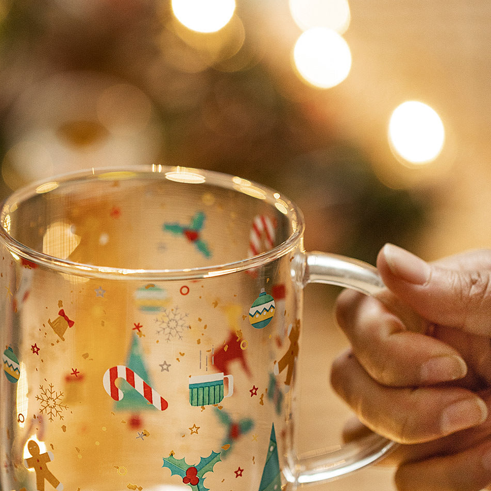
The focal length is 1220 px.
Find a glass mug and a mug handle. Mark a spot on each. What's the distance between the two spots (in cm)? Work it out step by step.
Glass mug: pixel (154, 366), depth ≈ 30.3 cm
Mug handle: pixel (368, 444), depth ≈ 36.4 cm
Gap across the image ≈ 6.8 cm
Depth gap = 36.4 - 30.3 = 6.1 cm
Straight-line distance = √(gap across the image² + depth gap²) = √(6.8² + 6.1²) = 9.1 cm
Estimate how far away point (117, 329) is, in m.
0.299
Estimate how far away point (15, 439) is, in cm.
32.3
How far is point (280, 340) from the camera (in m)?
0.320
